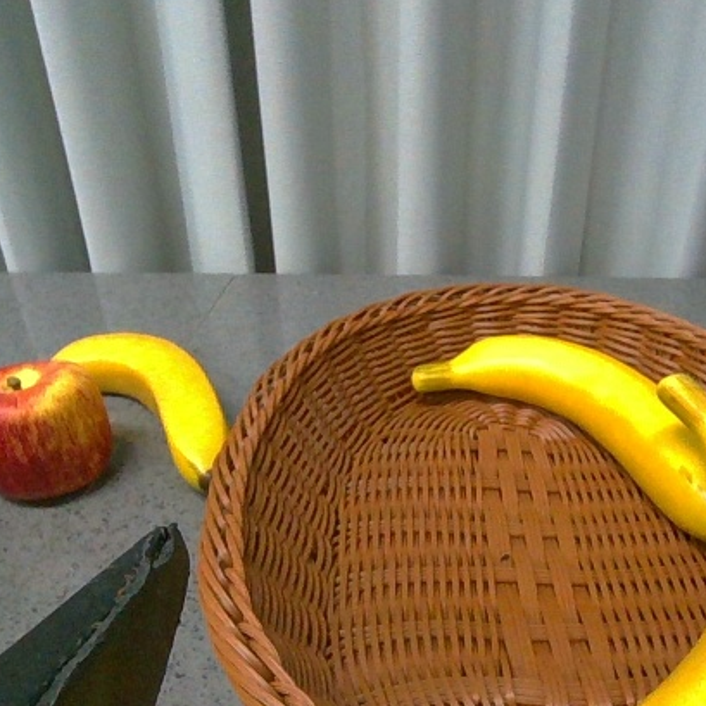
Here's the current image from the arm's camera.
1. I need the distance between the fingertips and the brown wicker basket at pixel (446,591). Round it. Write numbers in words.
eight inches
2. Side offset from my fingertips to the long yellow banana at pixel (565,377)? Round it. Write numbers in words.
right: three inches
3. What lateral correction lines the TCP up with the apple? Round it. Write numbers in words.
left: seven inches
